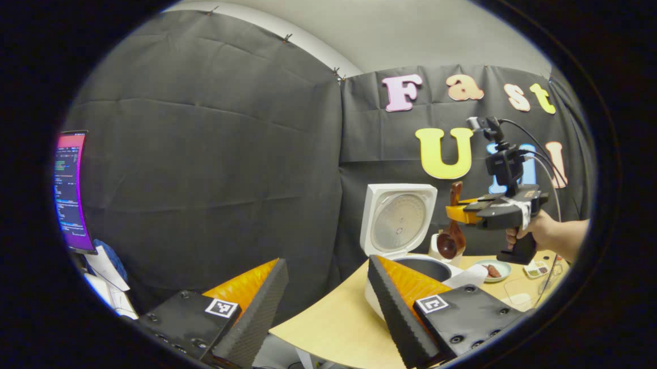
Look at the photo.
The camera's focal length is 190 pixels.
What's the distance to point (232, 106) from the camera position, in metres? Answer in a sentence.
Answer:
It's roughly 0.606 metres from the lens.
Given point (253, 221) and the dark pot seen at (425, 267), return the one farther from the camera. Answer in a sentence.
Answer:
The more distant is point (253, 221).
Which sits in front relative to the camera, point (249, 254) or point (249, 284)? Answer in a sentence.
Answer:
It looks like point (249, 284) is nearer.
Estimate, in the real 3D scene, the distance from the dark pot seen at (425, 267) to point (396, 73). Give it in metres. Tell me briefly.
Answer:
~1.393 metres
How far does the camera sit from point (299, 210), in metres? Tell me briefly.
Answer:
Roughly 0.932 metres.
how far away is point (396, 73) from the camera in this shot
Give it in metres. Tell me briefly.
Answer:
1.054 metres, roughly.
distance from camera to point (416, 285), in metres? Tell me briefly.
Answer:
Roughly 0.091 metres from the viewpoint.
